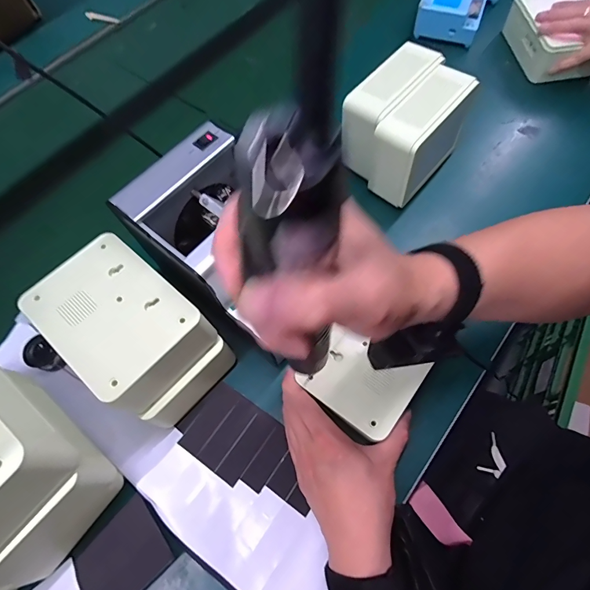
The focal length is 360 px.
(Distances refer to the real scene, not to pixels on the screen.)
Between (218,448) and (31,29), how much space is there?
0.86m

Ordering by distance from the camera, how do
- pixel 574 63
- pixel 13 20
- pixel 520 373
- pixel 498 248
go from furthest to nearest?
pixel 520 373 → pixel 13 20 → pixel 574 63 → pixel 498 248

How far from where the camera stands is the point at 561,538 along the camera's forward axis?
0.30 meters

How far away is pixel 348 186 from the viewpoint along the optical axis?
1.587ft

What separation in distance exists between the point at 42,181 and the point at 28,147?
5.3cm

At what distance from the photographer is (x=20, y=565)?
296mm

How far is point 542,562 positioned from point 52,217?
80.2cm

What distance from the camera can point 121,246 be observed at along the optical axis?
1.149 ft

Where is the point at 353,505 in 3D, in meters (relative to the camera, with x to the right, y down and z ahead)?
(0.047, 0.167, 0.276)

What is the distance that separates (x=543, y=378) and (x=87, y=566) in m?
0.94

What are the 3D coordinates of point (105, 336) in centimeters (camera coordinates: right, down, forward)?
(-15.6, 3.5, 30.8)

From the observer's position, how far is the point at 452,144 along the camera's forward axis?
0.51 m

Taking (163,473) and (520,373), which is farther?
(520,373)

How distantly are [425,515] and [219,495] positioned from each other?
23.4cm

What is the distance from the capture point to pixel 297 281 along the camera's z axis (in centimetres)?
14.3

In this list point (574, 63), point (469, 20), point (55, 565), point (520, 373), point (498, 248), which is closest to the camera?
point (498, 248)

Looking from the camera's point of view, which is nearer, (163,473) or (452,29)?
(163,473)

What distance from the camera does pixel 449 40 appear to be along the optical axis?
1.941ft

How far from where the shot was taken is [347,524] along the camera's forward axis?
0.899ft

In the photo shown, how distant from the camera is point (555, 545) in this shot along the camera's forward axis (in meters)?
0.30

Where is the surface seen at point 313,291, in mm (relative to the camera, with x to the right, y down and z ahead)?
(8, -1, 143)

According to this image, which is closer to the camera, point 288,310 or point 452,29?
point 288,310

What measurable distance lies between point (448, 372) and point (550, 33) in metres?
0.52
